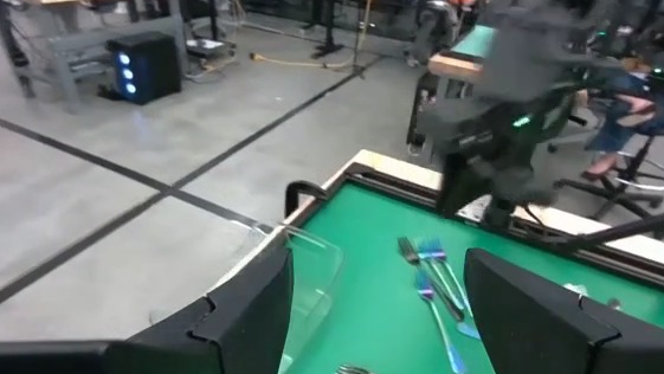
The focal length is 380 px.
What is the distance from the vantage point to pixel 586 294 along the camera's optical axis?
2.289 ft

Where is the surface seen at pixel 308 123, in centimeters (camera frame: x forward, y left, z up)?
(314.8, 19.0, 51.3)

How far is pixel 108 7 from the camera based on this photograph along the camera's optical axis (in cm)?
317.7

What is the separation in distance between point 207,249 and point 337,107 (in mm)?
1986

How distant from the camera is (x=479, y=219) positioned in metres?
0.84

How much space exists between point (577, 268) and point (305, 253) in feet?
1.81

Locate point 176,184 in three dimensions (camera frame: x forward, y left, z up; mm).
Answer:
(2323, 927, 17)

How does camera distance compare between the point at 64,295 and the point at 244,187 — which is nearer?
the point at 64,295

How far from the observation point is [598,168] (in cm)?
250.6

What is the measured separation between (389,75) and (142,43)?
2.48m

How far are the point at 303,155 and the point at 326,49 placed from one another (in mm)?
2558

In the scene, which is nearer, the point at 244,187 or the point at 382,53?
the point at 244,187

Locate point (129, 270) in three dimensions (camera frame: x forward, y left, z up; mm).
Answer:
(1738, 912, -377)

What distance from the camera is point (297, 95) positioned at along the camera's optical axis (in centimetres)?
362.7

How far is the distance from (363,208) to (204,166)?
1878mm

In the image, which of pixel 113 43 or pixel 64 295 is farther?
pixel 113 43

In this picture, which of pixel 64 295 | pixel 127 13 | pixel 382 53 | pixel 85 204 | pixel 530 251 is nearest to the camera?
pixel 530 251

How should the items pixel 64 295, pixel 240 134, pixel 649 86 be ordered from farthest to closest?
pixel 240 134, pixel 649 86, pixel 64 295

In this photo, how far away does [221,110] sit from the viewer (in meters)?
3.24

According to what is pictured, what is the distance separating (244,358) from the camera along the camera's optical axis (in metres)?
0.07

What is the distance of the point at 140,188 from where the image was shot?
2.26 metres

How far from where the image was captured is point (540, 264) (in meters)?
0.76

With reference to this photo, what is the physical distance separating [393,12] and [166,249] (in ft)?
13.19
